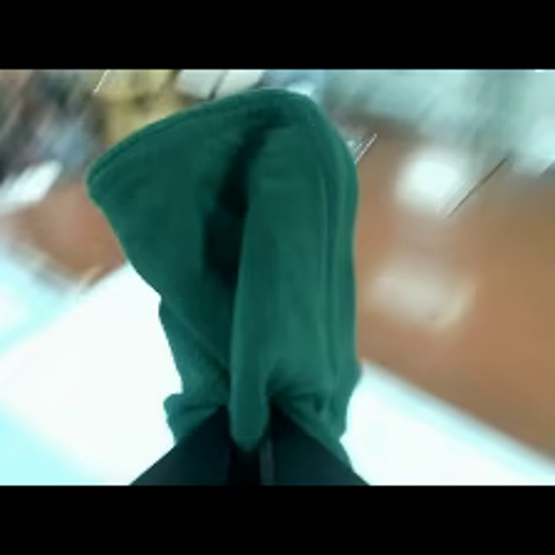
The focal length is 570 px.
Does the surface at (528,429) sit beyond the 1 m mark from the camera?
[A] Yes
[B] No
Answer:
B
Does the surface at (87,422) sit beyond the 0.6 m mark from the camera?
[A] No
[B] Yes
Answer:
B
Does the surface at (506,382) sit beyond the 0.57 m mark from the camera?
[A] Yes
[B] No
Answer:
A
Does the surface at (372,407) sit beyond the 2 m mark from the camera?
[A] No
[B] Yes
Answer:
A
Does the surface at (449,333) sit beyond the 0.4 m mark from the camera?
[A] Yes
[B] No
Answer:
A
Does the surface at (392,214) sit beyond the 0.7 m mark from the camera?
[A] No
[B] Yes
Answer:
B
